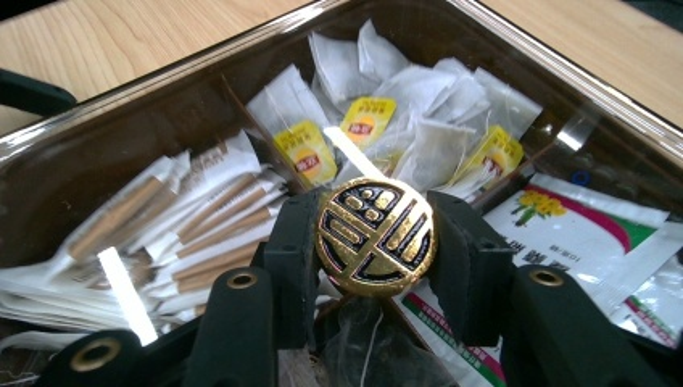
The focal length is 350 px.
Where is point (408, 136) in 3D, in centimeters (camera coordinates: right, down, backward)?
(3.1, -2.6, -15.9)

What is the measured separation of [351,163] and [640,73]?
9.80 inches

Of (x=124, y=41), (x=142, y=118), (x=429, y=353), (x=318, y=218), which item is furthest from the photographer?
(x=124, y=41)

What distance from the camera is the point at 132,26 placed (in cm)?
28.1

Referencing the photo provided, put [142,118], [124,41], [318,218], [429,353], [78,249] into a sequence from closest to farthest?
[318,218], [429,353], [78,249], [142,118], [124,41]

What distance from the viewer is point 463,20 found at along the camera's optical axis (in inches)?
7.39

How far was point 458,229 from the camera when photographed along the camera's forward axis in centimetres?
8.0

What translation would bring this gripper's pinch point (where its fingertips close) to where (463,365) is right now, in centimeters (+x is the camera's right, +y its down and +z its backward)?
(3.5, 5.3, -1.2)

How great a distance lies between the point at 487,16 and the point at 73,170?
217 millimetres

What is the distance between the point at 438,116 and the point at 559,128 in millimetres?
60

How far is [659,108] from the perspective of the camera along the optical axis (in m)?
0.239

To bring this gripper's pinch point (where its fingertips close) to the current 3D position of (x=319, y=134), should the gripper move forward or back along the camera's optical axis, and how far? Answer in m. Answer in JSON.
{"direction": "forward", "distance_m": 0.065}

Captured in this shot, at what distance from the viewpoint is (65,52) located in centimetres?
26.8

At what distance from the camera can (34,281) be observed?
13.2 cm

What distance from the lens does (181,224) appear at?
15.5cm

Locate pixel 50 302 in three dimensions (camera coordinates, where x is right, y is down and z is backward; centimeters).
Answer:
(-10.9, 4.0, -13.0)

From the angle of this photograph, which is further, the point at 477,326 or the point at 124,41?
the point at 124,41

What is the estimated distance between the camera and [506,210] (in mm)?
169

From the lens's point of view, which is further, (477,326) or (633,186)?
(633,186)

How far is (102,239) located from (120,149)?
47 mm

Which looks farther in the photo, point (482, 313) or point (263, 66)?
point (263, 66)

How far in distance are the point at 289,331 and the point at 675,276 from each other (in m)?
0.157

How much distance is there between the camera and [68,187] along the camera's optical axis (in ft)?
0.533

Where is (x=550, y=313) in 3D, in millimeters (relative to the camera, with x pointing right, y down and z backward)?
(35, 20, -58)

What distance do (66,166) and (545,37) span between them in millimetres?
328

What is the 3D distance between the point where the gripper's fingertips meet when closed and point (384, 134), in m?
0.060

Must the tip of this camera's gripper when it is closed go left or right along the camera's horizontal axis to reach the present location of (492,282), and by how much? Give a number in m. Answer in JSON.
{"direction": "right", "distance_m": 0.023}
